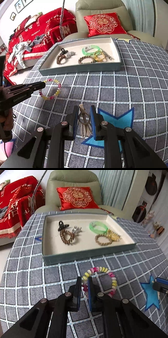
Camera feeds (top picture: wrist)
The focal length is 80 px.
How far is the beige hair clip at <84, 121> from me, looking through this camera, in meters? Around 0.117 meters.
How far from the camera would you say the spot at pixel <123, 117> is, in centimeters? Around 14.6 centimeters.
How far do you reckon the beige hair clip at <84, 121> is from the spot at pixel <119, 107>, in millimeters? Around 92 millimeters.
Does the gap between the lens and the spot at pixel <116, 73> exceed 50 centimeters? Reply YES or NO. NO.
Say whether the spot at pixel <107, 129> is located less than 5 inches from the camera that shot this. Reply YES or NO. YES.
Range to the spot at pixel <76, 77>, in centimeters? Around 24.6 centimeters.
